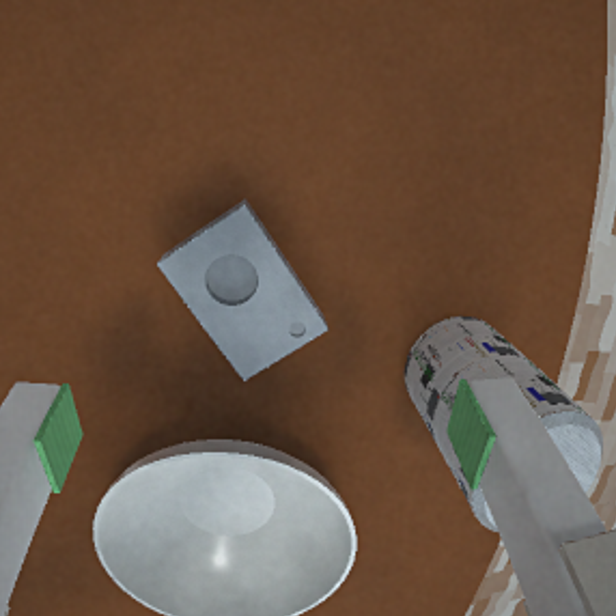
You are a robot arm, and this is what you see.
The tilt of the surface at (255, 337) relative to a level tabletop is 0 deg.
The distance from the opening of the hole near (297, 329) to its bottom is 0.3 centimeters.
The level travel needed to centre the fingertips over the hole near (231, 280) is 1.7 centimeters.
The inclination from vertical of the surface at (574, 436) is 88 deg.
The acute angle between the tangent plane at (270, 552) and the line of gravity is 57 deg.
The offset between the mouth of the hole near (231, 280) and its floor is 0.8 centimeters.
